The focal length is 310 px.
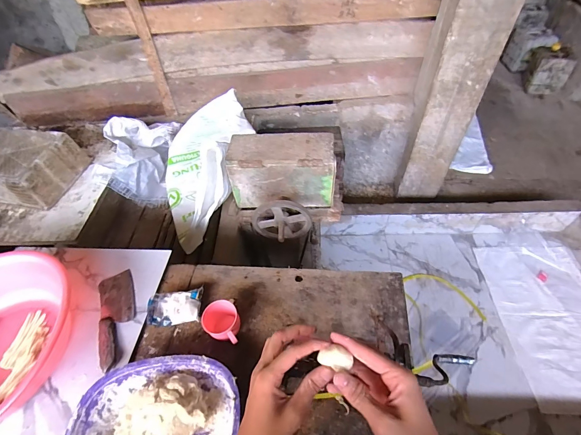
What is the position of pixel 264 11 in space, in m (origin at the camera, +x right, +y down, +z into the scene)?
(-0.119, -0.931, 1.394)

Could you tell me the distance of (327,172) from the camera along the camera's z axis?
99.8 cm

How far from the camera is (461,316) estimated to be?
151.5cm

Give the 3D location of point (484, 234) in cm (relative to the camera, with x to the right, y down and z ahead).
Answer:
(111.6, 9.7, 177.5)

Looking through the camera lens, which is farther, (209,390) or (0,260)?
(0,260)

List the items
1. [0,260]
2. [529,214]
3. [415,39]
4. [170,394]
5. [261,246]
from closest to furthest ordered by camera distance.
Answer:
[170,394]
[0,260]
[261,246]
[415,39]
[529,214]

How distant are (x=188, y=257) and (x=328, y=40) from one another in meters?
1.200

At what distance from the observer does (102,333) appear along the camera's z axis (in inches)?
27.66

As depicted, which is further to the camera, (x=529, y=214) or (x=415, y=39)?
(x=529, y=214)

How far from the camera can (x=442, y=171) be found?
1792mm

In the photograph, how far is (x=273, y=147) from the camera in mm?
1004

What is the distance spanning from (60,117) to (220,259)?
135.5 cm

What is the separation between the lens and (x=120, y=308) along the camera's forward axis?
745 mm

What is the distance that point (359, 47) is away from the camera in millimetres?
1530

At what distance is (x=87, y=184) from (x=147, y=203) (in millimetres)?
261

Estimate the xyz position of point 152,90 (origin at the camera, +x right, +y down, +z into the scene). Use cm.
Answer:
(-72.6, -67.1, 162.5)

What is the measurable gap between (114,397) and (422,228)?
1.617 m

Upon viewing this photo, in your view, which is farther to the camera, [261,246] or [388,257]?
[388,257]

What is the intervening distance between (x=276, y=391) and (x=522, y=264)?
1.867m

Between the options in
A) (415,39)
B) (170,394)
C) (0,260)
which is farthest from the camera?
(415,39)

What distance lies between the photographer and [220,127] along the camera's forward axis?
1.490 metres

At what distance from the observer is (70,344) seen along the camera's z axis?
0.699 metres

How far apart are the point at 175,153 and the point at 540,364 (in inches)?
74.98
